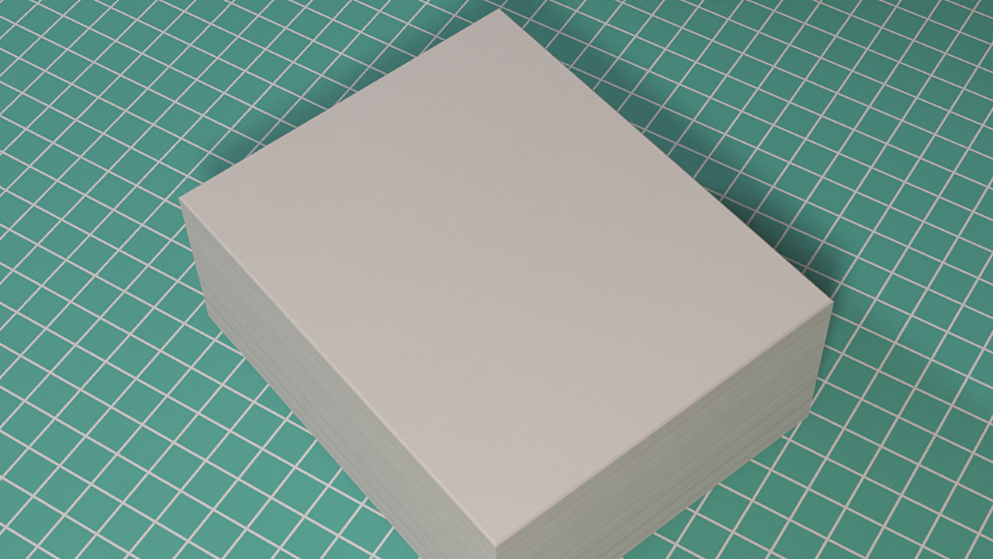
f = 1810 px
Prompt: what depth is the spot at (x=459, y=536) at
Response: 52.8 centimeters

Prompt: Now determine: the spot at (x=506, y=465) or the spot at (x=396, y=78), which is farther from the camera?
Response: The spot at (x=396, y=78)

Prompt: Say the depth of the box at (x=506, y=305).
Response: 55.3 centimeters

Prompt: how far away is the spot at (x=248, y=253) from the camera in this shot
Response: 56.7 centimeters

Prompt: Taking 100 centimeters as the threshold, is the spot at (x=315, y=130) beyond it from the camera? Reply YES or NO.
Response: NO

